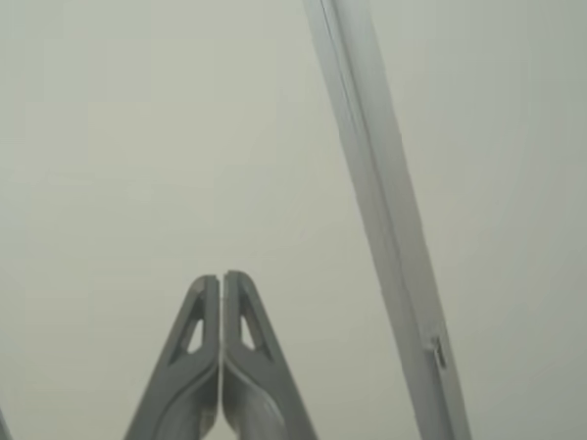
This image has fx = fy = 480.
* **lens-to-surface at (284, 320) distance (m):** 0.652
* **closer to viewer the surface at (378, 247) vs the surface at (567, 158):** surface at (567, 158)
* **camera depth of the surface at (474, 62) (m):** 0.478
